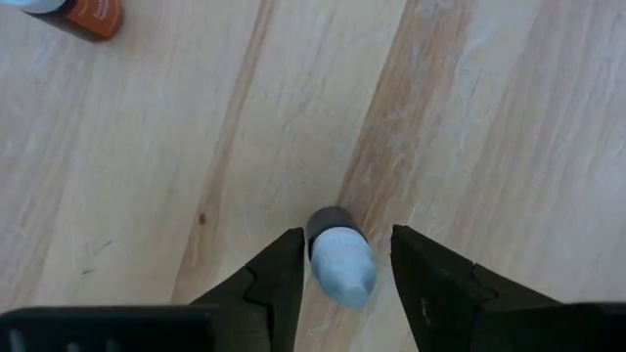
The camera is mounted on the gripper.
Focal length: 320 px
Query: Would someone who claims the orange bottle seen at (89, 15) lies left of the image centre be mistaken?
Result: no
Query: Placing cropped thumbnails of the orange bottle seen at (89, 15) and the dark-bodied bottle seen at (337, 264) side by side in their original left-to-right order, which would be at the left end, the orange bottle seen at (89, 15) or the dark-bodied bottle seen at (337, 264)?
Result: the orange bottle
